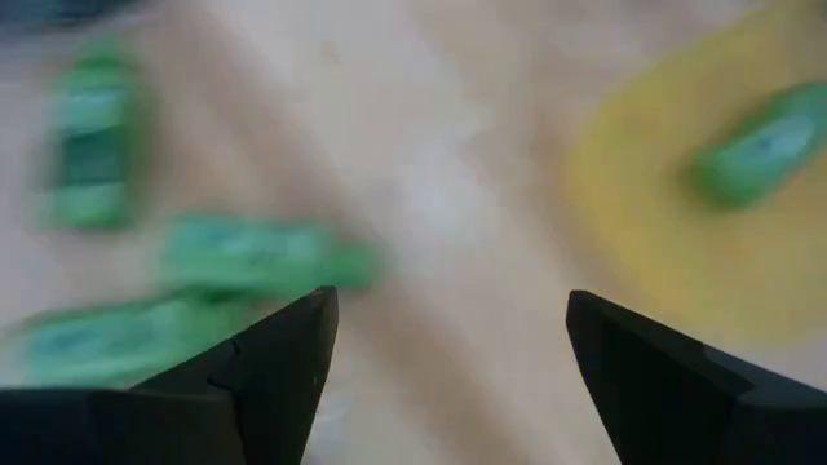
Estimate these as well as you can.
> how much do we translate the arm in the plane at right angles to the fingers to target the green mini bottle seen at (x=742, y=167)
(Unit: centimeters)
You'd go 15.6 cm right and 1.4 cm up.
> Give the depth of the green mini bottle seen at (x=742, y=167) relative to the camera. (Unit: centimeters)
It's about 21.1 cm away.
